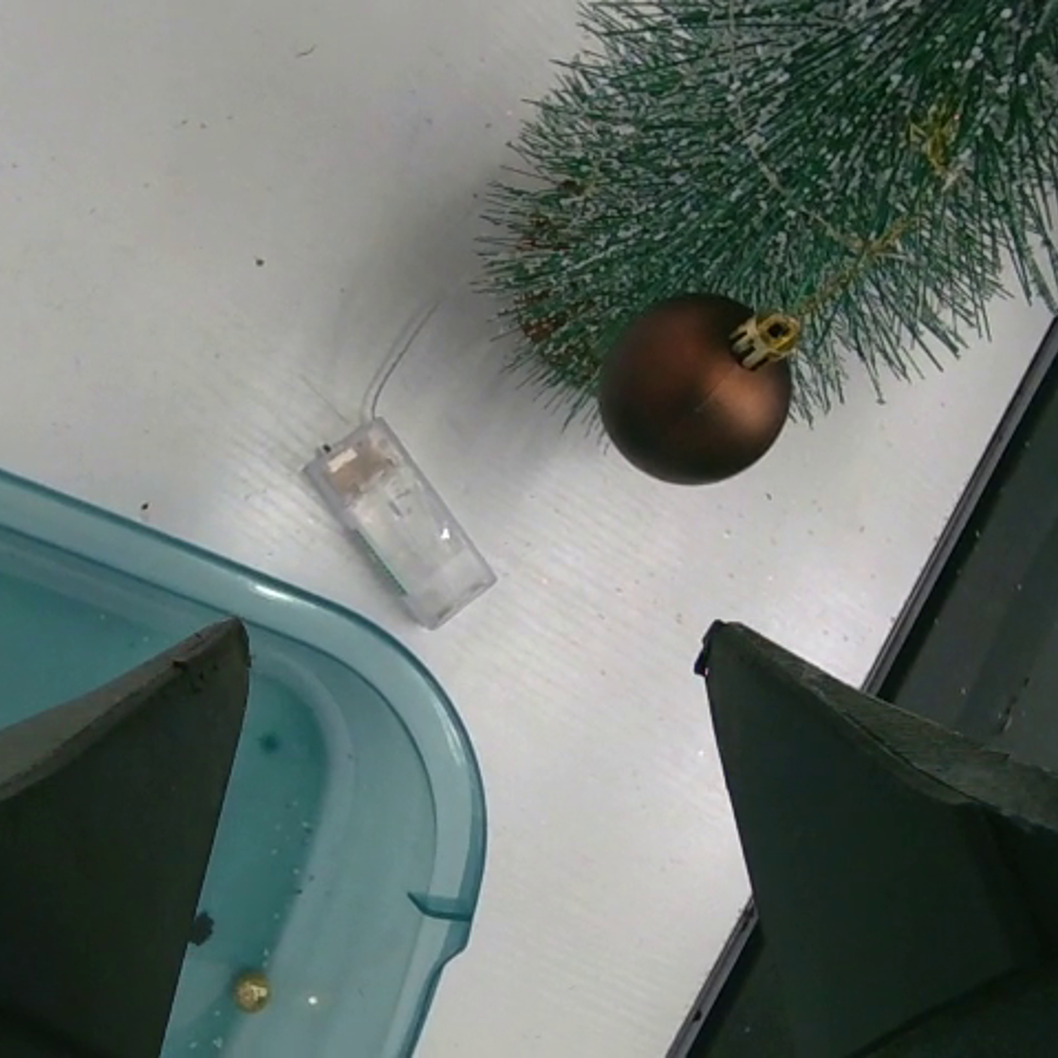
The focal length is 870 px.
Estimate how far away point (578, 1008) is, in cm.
36.5
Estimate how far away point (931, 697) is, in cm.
41.1
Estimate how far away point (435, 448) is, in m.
0.340
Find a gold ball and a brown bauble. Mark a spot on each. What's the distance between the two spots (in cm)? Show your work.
Gold ball: at (250, 990), depth ≈ 31.6 cm
Brown bauble: at (691, 417), depth ≈ 20.1 cm
Offset in the image plane ≈ 23.6 cm
Depth offset = 31.6 − 20.1 = 11.5 cm
Distance = √(offset in the image plane² + depth offset²) = √(23.6² + 11.5²) = 26.3 cm
